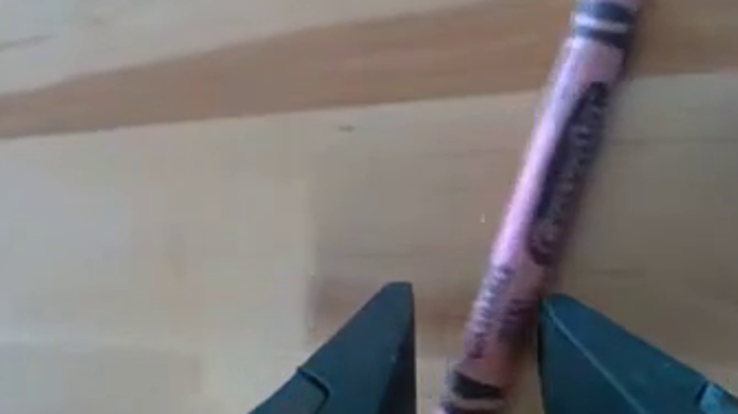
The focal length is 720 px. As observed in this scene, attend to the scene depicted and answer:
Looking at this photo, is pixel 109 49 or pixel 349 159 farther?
pixel 109 49

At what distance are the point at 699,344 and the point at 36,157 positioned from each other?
5.30 inches

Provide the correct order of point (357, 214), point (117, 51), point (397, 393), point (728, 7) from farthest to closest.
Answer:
point (117, 51)
point (357, 214)
point (728, 7)
point (397, 393)

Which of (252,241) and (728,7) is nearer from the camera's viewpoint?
(728,7)

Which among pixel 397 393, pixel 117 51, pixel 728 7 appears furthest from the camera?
pixel 117 51

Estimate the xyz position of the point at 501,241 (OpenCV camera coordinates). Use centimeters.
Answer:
(2.1, 0.5, 11.3)

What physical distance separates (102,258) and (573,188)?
9.3 centimetres

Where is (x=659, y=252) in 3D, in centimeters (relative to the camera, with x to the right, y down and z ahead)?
(4.4, 0.7, 10.5)

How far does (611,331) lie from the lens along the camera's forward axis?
8.8cm

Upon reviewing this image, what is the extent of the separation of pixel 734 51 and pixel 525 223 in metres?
0.041

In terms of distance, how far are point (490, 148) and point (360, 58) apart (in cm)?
3.0

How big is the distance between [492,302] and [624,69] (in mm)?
43

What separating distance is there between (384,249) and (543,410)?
0.126ft

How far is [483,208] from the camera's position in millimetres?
117

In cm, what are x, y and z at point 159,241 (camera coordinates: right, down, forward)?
(-4.0, 0.7, 14.2)

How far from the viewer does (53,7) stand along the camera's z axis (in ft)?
0.528

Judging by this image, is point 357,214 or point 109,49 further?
point 109,49

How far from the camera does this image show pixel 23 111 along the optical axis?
160mm

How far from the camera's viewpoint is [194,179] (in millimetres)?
140

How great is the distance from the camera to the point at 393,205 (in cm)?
12.3

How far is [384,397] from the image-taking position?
71 mm

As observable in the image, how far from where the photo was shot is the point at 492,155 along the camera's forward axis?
0.118 m

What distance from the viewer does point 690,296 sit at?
0.337 ft
